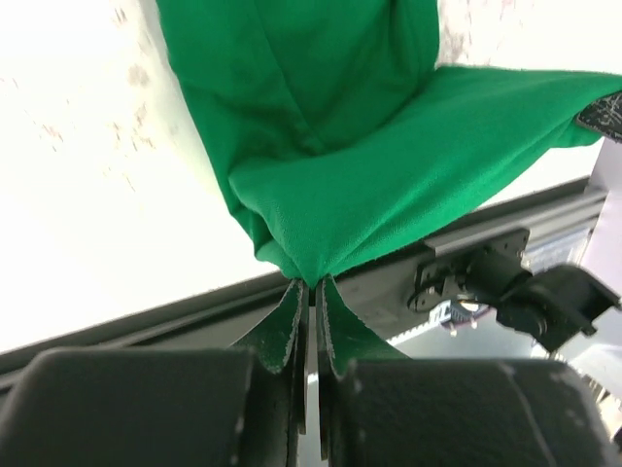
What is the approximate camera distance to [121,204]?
0.26 meters

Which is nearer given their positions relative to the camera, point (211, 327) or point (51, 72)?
point (51, 72)

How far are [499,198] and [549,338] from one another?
6.81 inches

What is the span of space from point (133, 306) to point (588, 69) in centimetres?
55.3

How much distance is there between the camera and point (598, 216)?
2.059ft

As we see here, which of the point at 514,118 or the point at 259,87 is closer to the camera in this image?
the point at 514,118

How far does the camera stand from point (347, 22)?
26.9 cm

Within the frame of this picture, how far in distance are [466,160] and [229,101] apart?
0.507ft

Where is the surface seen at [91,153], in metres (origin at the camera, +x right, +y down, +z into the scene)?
(-0.139, -0.050, 0.233)

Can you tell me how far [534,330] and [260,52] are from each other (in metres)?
0.37

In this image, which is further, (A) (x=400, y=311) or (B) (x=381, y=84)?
(A) (x=400, y=311)

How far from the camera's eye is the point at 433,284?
46.7 cm

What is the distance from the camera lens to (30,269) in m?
0.24

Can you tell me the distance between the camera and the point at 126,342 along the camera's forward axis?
0.992ft

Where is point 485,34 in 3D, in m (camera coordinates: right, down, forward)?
(0.156, -0.184, 0.347)

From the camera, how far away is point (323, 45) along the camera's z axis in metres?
0.27

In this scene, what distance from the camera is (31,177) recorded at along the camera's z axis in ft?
0.73
